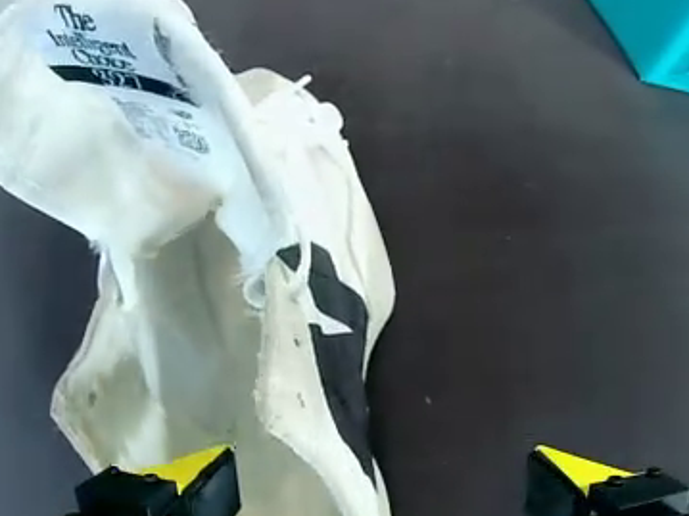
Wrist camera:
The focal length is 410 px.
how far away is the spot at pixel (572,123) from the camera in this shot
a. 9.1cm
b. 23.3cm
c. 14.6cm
b

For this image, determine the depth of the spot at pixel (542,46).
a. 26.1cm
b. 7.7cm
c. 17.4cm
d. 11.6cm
a

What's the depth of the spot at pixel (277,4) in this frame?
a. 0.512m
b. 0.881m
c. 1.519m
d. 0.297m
d

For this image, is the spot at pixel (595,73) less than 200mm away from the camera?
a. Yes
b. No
b

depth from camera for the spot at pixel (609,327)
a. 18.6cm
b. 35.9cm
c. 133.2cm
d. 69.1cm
a

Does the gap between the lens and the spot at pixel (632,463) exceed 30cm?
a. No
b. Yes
a

